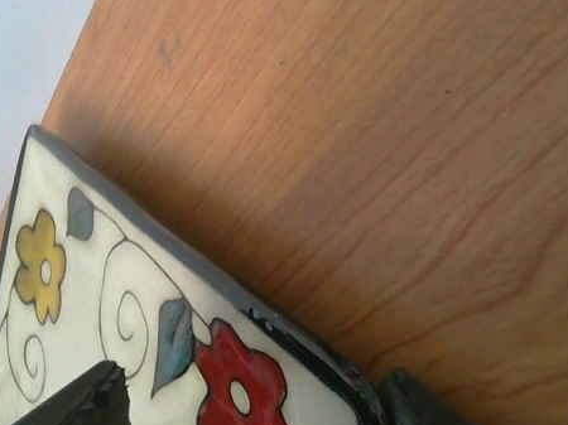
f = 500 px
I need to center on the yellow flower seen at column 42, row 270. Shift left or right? left
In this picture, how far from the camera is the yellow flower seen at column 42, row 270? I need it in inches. 8
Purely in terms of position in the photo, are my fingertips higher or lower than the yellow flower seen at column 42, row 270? lower
